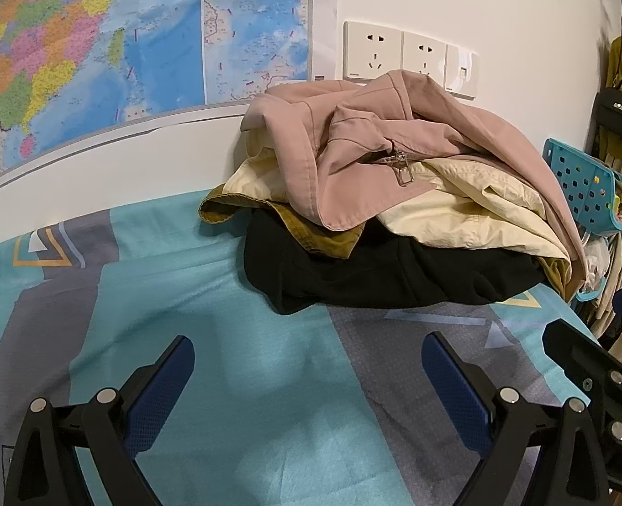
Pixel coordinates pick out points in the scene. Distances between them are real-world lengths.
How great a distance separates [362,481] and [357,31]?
45.3 centimetres

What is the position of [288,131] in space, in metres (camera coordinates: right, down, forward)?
(-0.018, -0.096, 0.209)

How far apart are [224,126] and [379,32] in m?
0.241

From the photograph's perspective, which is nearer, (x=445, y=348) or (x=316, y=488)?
(x=445, y=348)

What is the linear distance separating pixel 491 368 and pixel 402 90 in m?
0.272

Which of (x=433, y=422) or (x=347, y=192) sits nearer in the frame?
(x=433, y=422)

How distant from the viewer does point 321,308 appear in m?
0.258

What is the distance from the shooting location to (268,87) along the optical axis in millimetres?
300

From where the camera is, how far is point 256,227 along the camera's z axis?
9.32 inches

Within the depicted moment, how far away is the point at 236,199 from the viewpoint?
25.8cm

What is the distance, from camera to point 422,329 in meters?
0.237

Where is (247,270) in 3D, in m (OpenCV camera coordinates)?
(-0.055, 0.015, 0.240)

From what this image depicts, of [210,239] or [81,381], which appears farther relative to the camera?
[210,239]

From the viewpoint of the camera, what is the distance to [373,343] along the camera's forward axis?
8.91 inches

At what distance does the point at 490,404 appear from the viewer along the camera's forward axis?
60mm

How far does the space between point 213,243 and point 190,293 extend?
0.085 metres

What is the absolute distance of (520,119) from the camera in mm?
402

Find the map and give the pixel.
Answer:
(77, 44)
